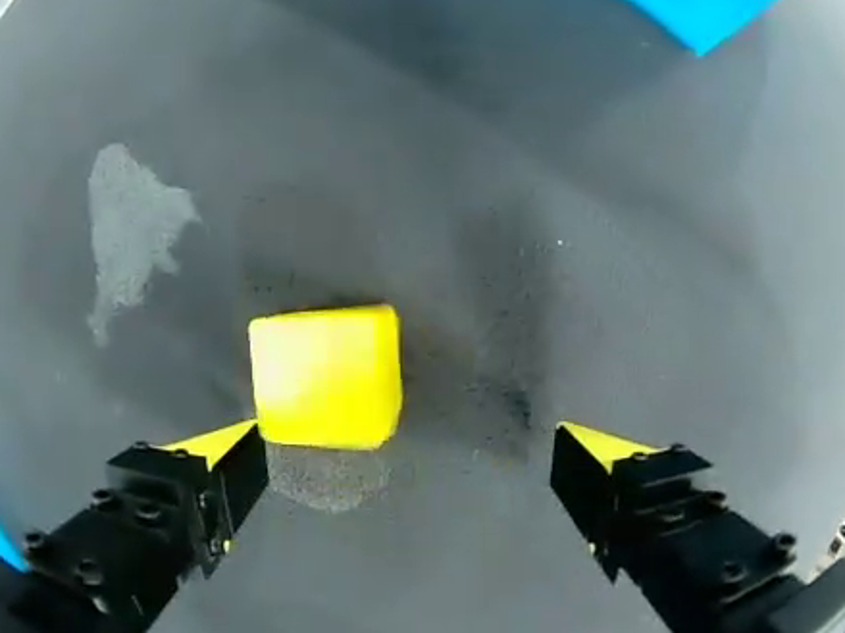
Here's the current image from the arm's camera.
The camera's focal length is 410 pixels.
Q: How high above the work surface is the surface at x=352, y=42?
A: 0 mm
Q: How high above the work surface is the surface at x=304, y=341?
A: 31 mm
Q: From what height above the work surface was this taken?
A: 117 mm
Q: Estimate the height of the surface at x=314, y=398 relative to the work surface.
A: 32 mm
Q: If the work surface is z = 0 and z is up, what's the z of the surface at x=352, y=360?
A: 32 mm
